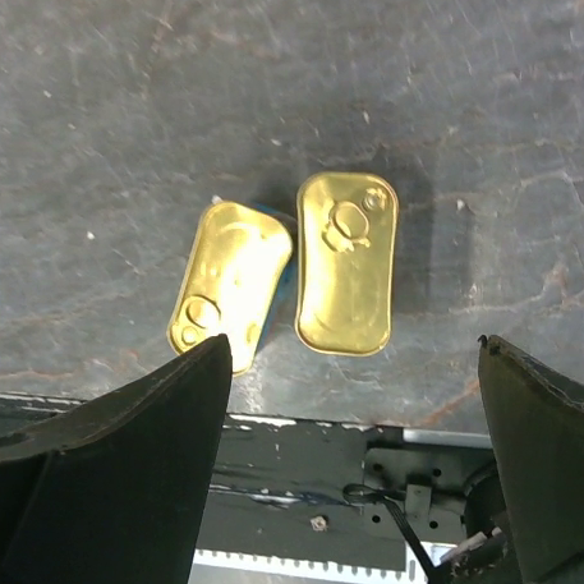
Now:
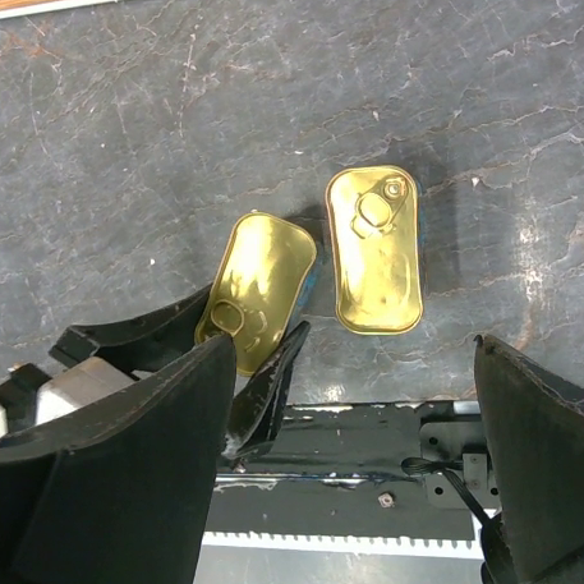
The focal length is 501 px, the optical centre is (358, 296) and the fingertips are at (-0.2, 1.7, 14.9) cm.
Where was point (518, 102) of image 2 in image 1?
[516, 130]
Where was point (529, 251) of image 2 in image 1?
[505, 284]
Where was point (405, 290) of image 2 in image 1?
[373, 310]
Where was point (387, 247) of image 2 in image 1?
[359, 262]
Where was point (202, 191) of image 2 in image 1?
[160, 166]
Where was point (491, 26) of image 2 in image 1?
[501, 45]
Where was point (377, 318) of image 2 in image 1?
[339, 336]
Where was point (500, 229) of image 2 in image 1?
[478, 258]
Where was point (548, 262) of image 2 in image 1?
[522, 299]
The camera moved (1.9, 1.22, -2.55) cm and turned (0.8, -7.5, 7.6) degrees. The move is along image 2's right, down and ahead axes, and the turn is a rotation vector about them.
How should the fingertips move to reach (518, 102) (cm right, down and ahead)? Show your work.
In image 1: (516, 130)
Lens distortion: small
Without the rotation = (516, 130) rotated by (-0.8, 7.5, -7.6) degrees = (566, 105)
Shift in x = 566 − 518 = 48 px
Pixels from centre = 566 − 358 = 208 px
Depth = (focal length × move right − pixels from centre × move ahead) / shift = (501 × 1.9 − 208 × (-2.55)) / 48 = (951.9 − (-530.4)) / 48 = 1482.3 / 48 = 30.9 cm
Right of the camera = (x − centre x) × depth / focal length = (518 − 358) × 30.9 / 501 = 9.9 cm
Down from the camera = (y − centre y) × depth / focal length = (102 − 296) × 30.9 / 501 = -12.0 cm
Offset = (right, down, depth) − fingertips = (9.9, -12.0, 30.9) − (-0.2, 1.7, 14.9) = (10.1, -13.7, 16.0) cm
Between the fingers? no
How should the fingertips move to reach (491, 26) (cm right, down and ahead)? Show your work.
In image 1: (501, 45)
Lens distortion: small
Without the rotation = (501, 45) rotated by (-0.8, 7.5, -7.6) degrees = (537, 21)
Shift in x = 537 − 491 = 46 px
Pixels from centre = 537 − 358 = 179 px
Depth = (focal length × move right − pixels from centre × move ahead) / shift = (501 × 1.9 − 179 × (-2.55)) / 46 = (951.9 − (-456.45)) / 46 = 1408.35 / 46 = 30.6 cm
Right of the camera ≈ 8.2 cm
Down from the camera ≈ -16.7 cm
Offset = (right, down, depth) − fingertips = (8.2, -16.7, 30.6) − (-0.2, 1.7, 14.9) = (8.4, -18.4, 15.7) cm
Between the fingers? no
